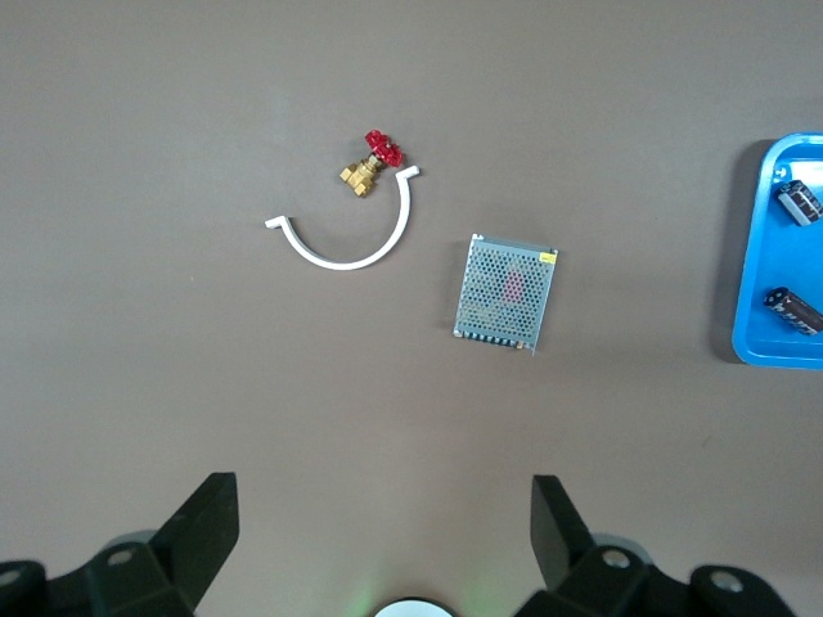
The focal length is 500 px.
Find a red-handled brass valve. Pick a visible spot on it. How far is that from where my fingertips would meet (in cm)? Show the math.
Where the fingertips would meet: at (384, 502), depth ≈ 16.4 cm
Red-handled brass valve: at (387, 153), depth ≈ 56.6 cm
Ahead = object depth − fingertip depth = 56.6 − 16.4 = 40.2 cm
Right of the fingertips ≈ -2.1 cm
Down from the fingertips ≈ -24.5 cm
Straight-line distance = √(ahead² + right² + down²) = √(40.2² + (-2.1)² + (-24.5)²) = 47.1 cm
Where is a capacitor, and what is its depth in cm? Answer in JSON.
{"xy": [804, 318], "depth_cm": 56.6}
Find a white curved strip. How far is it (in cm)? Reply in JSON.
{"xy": [409, 172], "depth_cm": 58.4}
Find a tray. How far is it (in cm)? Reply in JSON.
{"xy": [785, 253], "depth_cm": 58.3}
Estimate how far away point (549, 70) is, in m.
0.570
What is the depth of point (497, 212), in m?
0.607
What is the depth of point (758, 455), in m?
0.636
